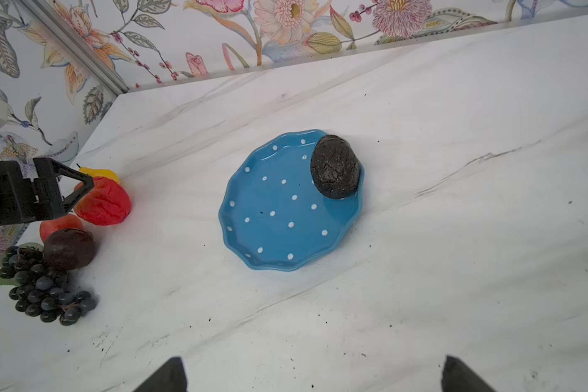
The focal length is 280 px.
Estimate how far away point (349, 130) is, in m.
0.405
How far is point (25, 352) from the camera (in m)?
0.408
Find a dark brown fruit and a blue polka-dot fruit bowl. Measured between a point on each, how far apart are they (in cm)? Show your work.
Dark brown fruit: pixel (334, 162), depth ≈ 30.3 cm
Blue polka-dot fruit bowl: pixel (285, 226), depth ≈ 35.1 cm
Offset across the image ≈ 8.8 cm
Depth offset = 35.1 − 30.3 = 4.8 cm
Total distance = √(offset across the image² + depth offset²) = √(8.8² + 4.8²) = 10.0 cm
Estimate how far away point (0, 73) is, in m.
0.547
